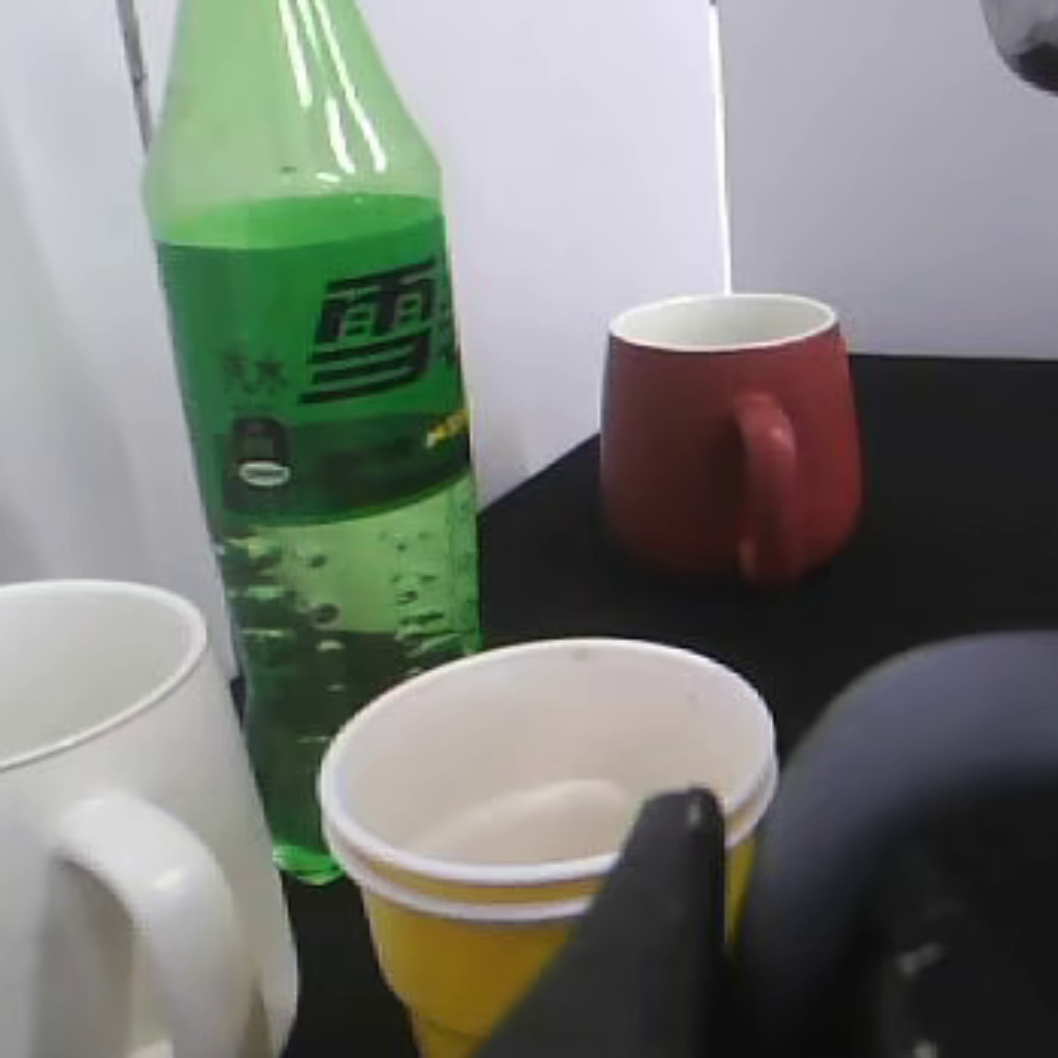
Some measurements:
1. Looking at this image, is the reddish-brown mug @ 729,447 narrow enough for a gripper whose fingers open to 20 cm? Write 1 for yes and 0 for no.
1
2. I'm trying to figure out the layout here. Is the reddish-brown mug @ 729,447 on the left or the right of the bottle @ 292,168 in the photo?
right
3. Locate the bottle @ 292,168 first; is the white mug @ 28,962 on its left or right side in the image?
left
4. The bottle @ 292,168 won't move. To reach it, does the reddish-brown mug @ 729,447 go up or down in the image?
up
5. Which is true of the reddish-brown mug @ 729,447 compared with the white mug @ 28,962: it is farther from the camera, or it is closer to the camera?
farther
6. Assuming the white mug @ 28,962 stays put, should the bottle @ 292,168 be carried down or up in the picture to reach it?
down
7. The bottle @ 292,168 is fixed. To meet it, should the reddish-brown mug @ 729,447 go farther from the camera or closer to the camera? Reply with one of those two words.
closer
